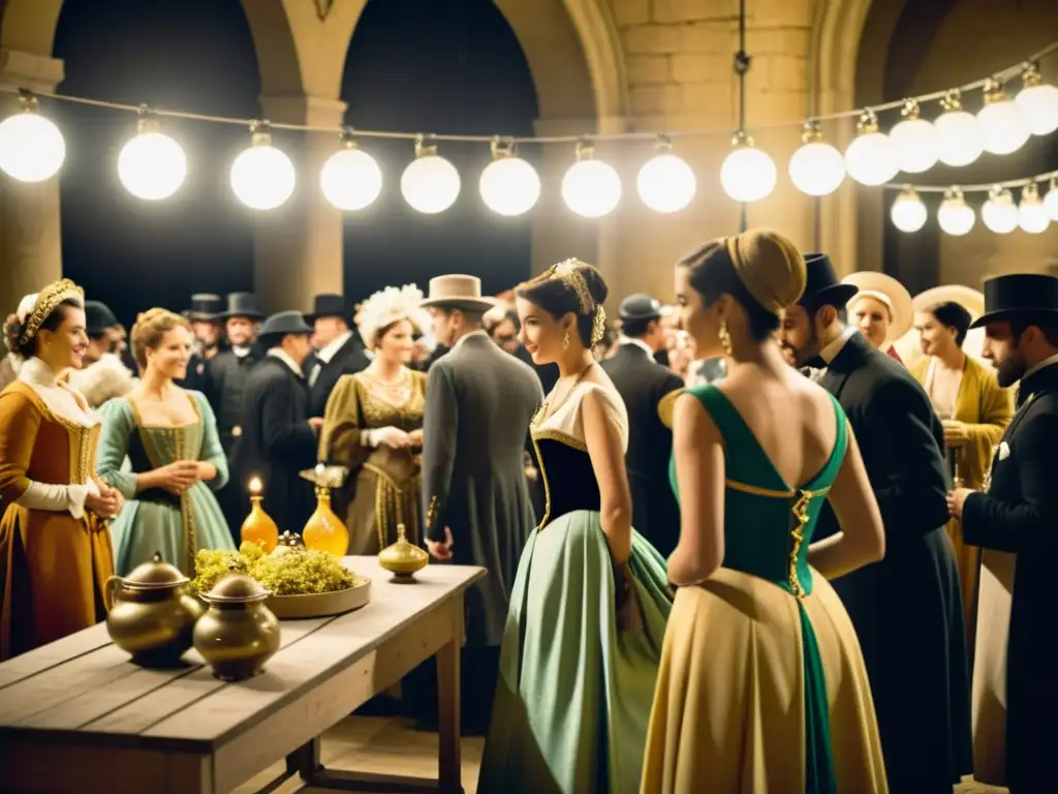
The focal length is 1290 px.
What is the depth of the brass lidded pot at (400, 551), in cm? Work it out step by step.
Endpoints: (397, 530), (428, 562)
Actual size ≈ 14.0 cm
Size in the image = √((428 - 397)² + (562 - 530)²) = 45 px
Distance = focal length · actual size / size in the image = 1290 · 14.0 / 45 = 401.3 cm
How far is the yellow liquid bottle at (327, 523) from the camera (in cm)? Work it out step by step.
Endpoints: (325, 487), (325, 553)
Actual size ≈ 20.7 cm
Size in the image = 553 - 487 = 66 px
Distance = focal length · actual size / size in the image = 1290 · 20.7 / 66 = 404.6 cm
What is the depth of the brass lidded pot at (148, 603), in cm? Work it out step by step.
Endpoints: (156, 553), (155, 667)
Actual size ≈ 26.0 cm
Size in the image = √((156 - 155)² + (667 - 553)²) = 114 px
Distance = focal length · actual size / size in the image = 1290 · 26.0 / 114 = 294.2 cm
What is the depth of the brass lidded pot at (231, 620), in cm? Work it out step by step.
Endpoints: (235, 572), (235, 681)
Actual size ≈ 23.9 cm
Size in the image = 681 - 572 = 109 px
Distance = focal length · actual size / size in the image = 1290 · 23.9 / 109 = 282.9 cm
